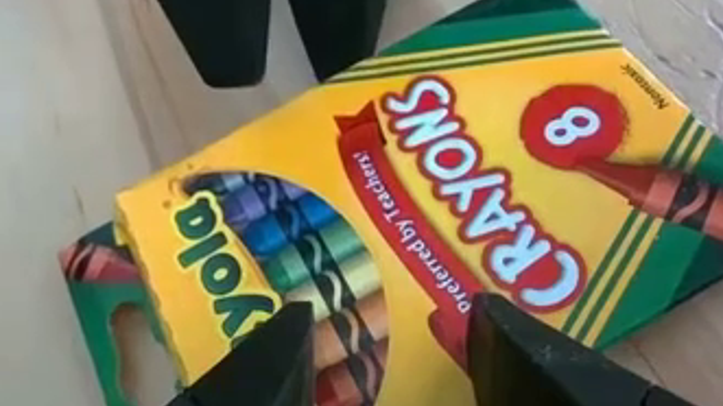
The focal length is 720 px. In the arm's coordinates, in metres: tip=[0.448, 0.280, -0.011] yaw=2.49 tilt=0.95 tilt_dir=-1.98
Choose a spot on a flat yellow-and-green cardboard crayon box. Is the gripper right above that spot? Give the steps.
Flat yellow-and-green cardboard crayon box: pixel (475, 204)
Where the gripper would land: (410, 345)
Gap right in the picture ≈ 0.012 m
Gap up in the picture ≈ 0.024 m
Picture right, in the arm's axes = (cos(yaw), sin(yaw)) = (cos(2.49), sin(2.49)) = (-0.795, 0.606)
Picture up, in the arm's axes = (-sin(yaw), cos(yaw)) = (-0.606, -0.795)
Move = gap right × picture right + gap up × picture up = 0.012 × (-0.795, 0.606) + 0.024 × (-0.606, -0.795) = (-0.024, -0.012) m
Target = tip + move = (0.448, 0.280) + (-0.024, -0.012) = (0.424, 0.268) m
Length of the move = √((-0.024)² + (-0.012)²) = 0.027 m
Lined up (within 0.02 m)? 0.027 ≥ 0.02, so no
